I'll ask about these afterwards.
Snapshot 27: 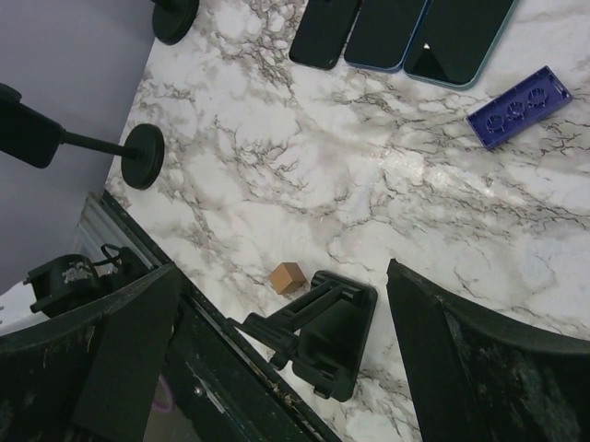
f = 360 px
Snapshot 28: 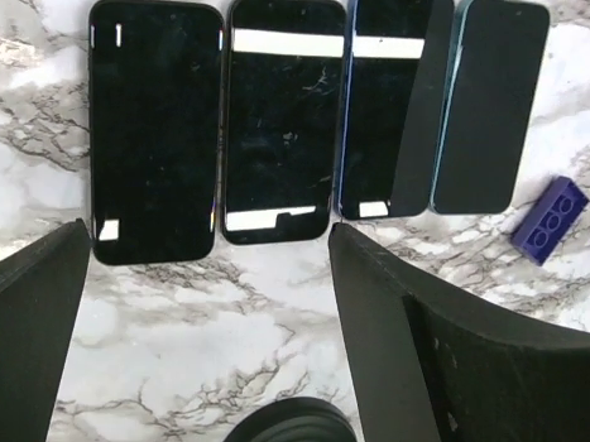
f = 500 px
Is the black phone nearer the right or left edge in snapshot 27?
right

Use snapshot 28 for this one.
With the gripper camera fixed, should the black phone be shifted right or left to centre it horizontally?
left

